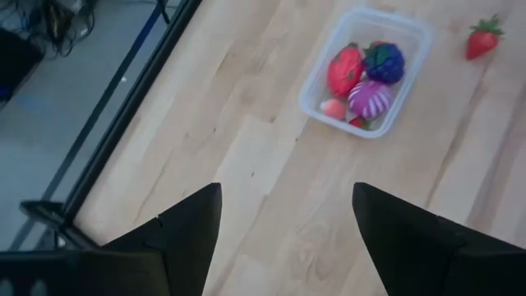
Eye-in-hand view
**Someone directly behind the camera, looking where it looks, wants to face the red fruit near (346, 67). Should they turn left or right?
1: left
2: right**
2: right

**If you pan a magnifier upward starting at the photo's bottom edge, which of the red strawberry near (357, 122) or the red fruit near (346, 67) does it pass over first?
1: the red strawberry
2: the red fruit**
1: the red strawberry

